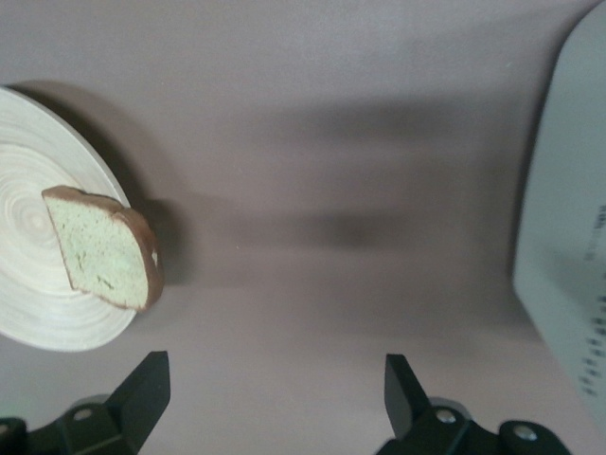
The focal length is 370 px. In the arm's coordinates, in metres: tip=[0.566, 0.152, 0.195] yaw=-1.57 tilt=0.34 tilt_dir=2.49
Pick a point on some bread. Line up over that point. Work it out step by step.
Bread: pixel (108, 244)
Where the gripper would land: (335, 215)
Offset right in the picture ≈ -0.206 m
Offset up in the picture ≈ -0.021 m
Picture right, in the arm's axes = (cos(yaw), sin(yaw)) = (cos(-1.57), sin(-1.57)) = (0.001, -1.000)
Picture up, in the arm's axes = (-sin(yaw), cos(yaw)) = (1.000, 0.001)
Move = offset right · picture right + offset up · picture up = -0.206 · (0.001, -1.000) + (-0.021) · (1.000, 0.001) = (-0.021, 0.206) m
Goal = tip + move = (0.566, 0.152) + (-0.021, 0.206) = (0.545, 0.358) m
Distance to move = √((-0.021)² + 0.206²) = 0.207 m
Already lined up (within 0.02 m)? 0.207 ≥ 0.02, so no
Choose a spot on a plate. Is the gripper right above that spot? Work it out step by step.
Plate: pixel (47, 315)
Where the gripper would land: (335, 215)
Offset right in the picture ≈ -0.348 m
Offset up in the picture ≈ -0.143 m
Picture right, in the arm's axes = (cos(yaw), sin(yaw)) = (cos(-1.57), sin(-1.57)) = (0.001, -1.000)
Picture up, in the arm's axes = (-sin(yaw), cos(yaw)) = (1.000, 0.001)
Move = offset right · picture right + offset up · picture up = -0.348 · (0.001, -1.000) + (-0.143) · (1.000, 0.001) = (-0.143, 0.348) m
Goal = tip + move = (0.566, 0.152) + (-0.143, 0.348) = (0.423, 0.500) m
Distance to move = √((-0.143)² + 0.348²) = 0.376 m
Lined up (within 0.02 m)? 0.376 ≥ 0.02, so no
